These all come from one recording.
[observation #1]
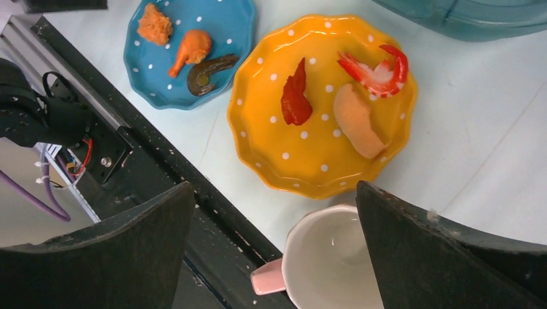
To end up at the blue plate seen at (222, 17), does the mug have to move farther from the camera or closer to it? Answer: Farther.
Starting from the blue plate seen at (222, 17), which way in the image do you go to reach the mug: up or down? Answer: Down.
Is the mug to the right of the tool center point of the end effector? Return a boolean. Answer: True
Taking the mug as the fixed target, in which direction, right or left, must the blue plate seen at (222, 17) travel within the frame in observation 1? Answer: Right.
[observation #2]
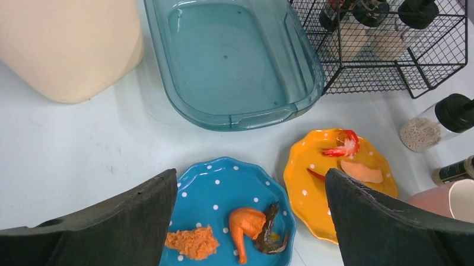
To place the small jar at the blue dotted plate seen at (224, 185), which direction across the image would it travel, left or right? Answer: Left.
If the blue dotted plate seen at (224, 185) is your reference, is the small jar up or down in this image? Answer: Up.
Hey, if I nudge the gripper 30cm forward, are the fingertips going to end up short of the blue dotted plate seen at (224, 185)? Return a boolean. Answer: False
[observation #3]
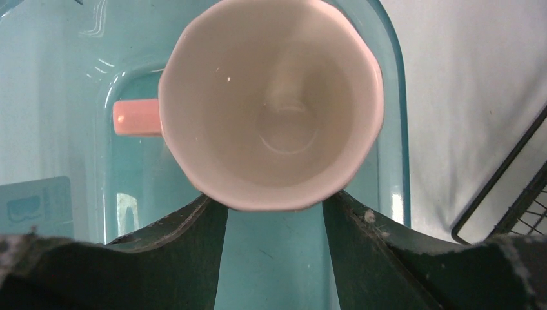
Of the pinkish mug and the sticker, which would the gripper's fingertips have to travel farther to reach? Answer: The sticker.
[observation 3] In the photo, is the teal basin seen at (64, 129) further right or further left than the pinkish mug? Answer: Left.
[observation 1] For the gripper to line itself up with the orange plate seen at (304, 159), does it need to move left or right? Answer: Right.
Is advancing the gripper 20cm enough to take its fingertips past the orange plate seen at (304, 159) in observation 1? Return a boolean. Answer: True
